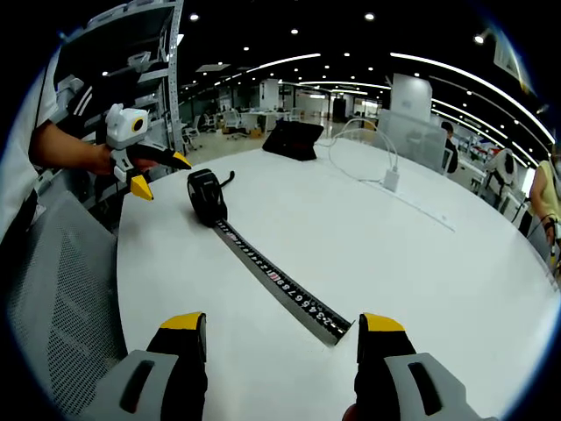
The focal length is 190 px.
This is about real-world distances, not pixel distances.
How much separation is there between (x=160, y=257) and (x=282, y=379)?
0.232 m

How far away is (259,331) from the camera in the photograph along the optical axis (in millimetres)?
161

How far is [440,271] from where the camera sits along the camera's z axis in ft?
0.690

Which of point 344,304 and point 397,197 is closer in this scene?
point 344,304

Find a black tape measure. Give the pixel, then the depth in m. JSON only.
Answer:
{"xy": [204, 192], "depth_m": 0.270}

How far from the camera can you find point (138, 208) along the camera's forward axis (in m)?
0.356

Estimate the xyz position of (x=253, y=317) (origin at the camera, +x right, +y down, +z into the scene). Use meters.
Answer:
(-0.031, 0.097, 0.173)

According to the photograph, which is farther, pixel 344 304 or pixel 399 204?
pixel 399 204

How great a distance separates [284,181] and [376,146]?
2.985ft

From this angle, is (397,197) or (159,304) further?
(397,197)

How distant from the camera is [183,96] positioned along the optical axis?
4118 mm

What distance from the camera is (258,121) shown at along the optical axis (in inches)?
172.19

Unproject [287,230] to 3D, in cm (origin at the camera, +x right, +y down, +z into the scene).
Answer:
(0.5, 1.0, 28.9)

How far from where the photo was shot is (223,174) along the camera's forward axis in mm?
481

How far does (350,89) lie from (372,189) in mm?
6185

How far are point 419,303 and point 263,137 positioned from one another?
4606 millimetres

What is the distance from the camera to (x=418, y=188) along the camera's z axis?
0.458 meters

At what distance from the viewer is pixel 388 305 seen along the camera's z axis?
0.586 feet
